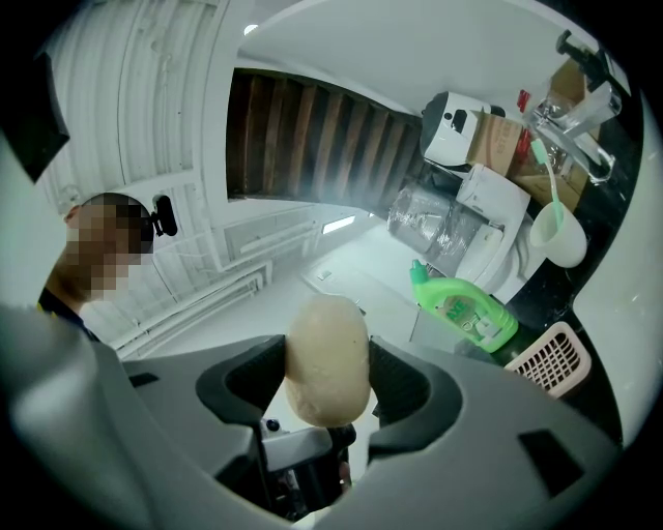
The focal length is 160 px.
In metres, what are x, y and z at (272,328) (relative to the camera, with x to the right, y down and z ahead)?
(-0.752, 0.856, 1.868)

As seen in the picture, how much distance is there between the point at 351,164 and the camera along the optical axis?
1.61m

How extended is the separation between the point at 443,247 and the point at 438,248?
0.04 meters

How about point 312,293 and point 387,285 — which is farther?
point 387,285

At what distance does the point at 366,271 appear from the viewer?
10.306 feet

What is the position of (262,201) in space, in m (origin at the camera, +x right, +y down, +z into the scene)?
(-0.795, -0.716, 1.663)

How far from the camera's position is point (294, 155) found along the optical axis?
143.4 cm

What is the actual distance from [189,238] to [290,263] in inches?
68.27

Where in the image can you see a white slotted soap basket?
[550,358]

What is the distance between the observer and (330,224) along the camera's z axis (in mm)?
3042

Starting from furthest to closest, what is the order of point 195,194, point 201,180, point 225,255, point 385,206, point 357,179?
point 385,206 > point 357,179 > point 225,255 > point 195,194 > point 201,180

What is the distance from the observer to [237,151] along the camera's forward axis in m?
1.23

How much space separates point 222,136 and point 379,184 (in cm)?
185.5

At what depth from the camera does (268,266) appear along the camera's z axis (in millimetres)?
2173

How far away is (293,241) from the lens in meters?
2.60

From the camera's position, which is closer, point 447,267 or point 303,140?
point 447,267

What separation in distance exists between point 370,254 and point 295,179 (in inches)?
101.66

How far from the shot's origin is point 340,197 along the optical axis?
1866mm
